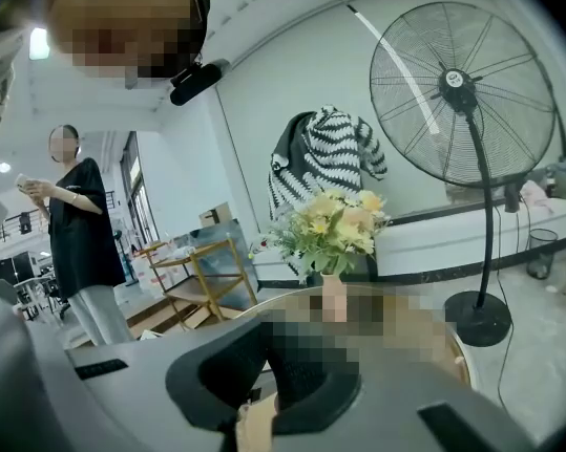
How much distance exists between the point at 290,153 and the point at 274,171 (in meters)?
0.112

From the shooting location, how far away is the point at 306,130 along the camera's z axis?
67.9 centimetres

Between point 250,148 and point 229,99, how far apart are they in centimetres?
70.3

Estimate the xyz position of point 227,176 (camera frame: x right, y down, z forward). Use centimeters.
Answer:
(-53.8, -49.2, 148.2)

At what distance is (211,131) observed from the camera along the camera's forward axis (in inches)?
56.74

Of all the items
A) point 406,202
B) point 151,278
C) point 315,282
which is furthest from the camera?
point 151,278

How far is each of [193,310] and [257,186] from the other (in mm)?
1294

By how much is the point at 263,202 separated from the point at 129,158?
4901mm

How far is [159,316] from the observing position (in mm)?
1144

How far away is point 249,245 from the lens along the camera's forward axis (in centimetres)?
154.8

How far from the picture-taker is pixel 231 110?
152.1cm

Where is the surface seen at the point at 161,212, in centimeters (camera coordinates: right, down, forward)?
(-209.4, -27.0, 231.2)

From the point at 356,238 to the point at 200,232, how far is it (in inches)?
44.64

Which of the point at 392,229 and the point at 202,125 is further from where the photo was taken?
the point at 202,125

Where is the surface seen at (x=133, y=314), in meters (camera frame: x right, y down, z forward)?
(-1.485, 0.874, 1.062)

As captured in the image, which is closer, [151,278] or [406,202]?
[406,202]

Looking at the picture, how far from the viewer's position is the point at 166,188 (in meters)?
2.065

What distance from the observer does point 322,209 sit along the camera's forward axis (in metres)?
0.244

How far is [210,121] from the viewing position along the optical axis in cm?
142.0

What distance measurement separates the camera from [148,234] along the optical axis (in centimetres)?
339.1

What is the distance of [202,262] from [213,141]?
4.005ft

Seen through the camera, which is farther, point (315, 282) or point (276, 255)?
point (276, 255)

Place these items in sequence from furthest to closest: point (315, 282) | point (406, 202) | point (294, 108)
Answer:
point (294, 108)
point (406, 202)
point (315, 282)
